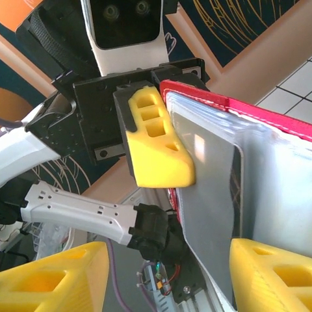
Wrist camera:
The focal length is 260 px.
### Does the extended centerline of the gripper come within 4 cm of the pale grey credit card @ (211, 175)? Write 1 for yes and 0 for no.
1

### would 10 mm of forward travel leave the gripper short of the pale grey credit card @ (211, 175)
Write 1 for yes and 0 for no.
1

